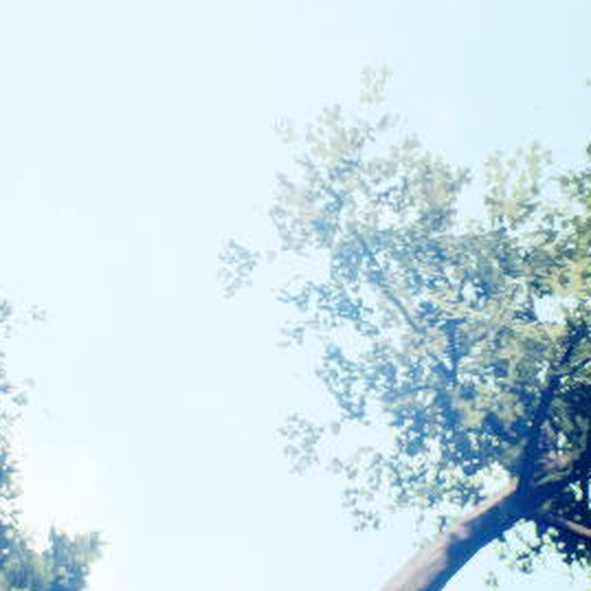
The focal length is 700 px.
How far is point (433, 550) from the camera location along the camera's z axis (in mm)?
9552

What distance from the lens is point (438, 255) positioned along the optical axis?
15.1m

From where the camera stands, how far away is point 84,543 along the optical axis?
212 feet

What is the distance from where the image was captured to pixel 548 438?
14.3 metres

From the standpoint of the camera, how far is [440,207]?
55.5 feet

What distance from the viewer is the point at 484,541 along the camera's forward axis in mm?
9770

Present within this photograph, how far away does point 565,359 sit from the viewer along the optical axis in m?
10.1

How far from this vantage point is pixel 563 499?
1510cm

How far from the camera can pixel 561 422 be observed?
633 inches
